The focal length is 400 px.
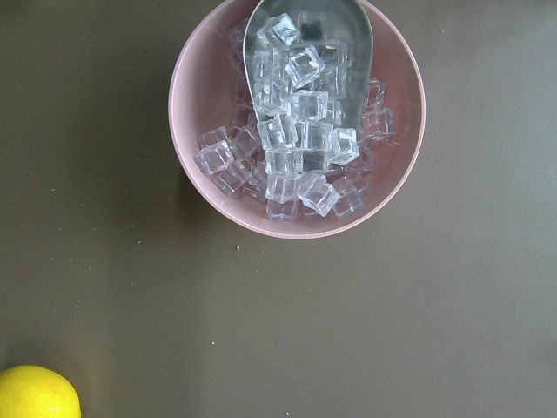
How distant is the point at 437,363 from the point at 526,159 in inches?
9.11

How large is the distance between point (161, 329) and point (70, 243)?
12.3 centimetres

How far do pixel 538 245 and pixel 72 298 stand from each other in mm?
479

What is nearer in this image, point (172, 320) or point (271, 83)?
point (271, 83)

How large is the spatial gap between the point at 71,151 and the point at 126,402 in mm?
256

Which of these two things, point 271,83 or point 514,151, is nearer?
point 271,83

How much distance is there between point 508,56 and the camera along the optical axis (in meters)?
0.415

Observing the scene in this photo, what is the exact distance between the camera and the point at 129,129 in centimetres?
39.7

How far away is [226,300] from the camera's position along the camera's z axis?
40.6 cm

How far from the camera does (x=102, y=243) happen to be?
0.398 metres

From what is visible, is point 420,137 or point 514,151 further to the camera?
point 514,151

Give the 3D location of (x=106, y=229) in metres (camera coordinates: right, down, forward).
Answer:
(-0.171, 0.022, 0.398)

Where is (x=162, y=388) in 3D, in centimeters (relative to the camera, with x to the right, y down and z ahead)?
(-11.8, 18.2, 40.4)

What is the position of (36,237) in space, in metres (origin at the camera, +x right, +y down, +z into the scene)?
(-0.238, 0.029, 0.395)

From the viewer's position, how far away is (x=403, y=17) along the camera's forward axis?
409 mm

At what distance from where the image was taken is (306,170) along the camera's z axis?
33.1cm

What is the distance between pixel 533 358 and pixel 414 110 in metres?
0.303

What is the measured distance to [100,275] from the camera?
1.308 feet

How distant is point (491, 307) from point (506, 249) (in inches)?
2.48

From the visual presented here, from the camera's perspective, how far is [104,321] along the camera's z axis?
1.311 ft

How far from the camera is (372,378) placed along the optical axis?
41.5cm
